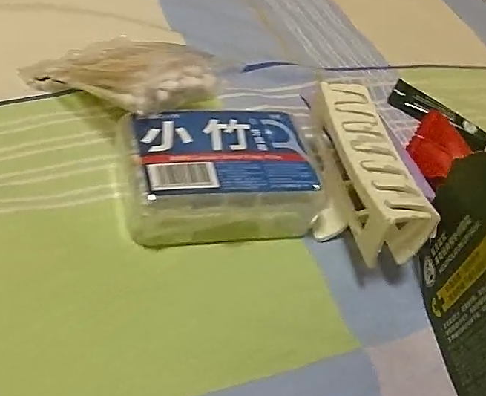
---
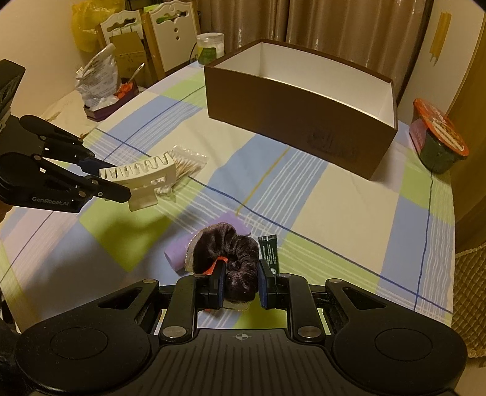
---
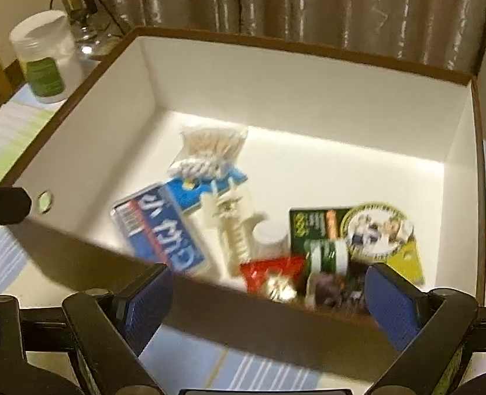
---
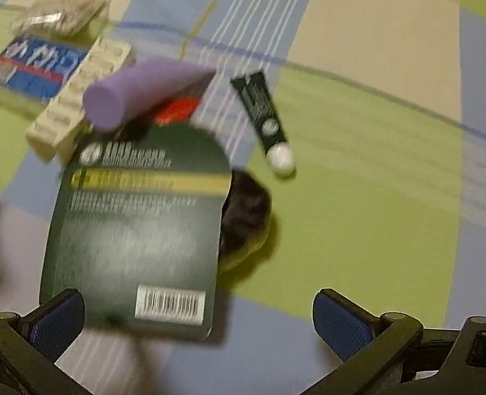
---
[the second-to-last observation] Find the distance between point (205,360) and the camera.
32.4 centimetres.
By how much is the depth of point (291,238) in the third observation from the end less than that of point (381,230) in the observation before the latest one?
7.8 centimetres.
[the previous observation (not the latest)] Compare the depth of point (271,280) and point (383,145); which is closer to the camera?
Point (271,280).
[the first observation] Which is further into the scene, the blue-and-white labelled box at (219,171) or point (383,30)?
Point (383,30).
